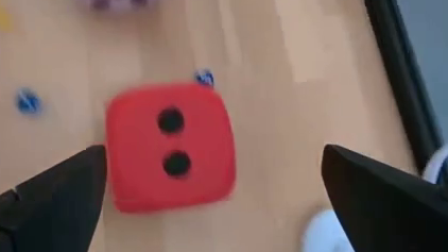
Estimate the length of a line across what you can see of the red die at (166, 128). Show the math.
Physical size ≈ 7.6 cm
Endpoints: (161, 86), (178, 206)
Size in the image = √((178 − 161)² + (206 − 86)²) = 121 px
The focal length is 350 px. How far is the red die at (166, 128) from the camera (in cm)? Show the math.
Depth = focal length × physical size ÷ size in the image = 350 × 7.6 ÷ 121 = 22.0 cm
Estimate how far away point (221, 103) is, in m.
0.234
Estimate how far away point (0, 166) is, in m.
0.271
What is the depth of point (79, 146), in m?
0.284
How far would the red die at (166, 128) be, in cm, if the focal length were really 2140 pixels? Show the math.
Depth = focal length × physical size ÷ size in the image = 2140 × 7.6 ÷ 121 = 134.4 cm
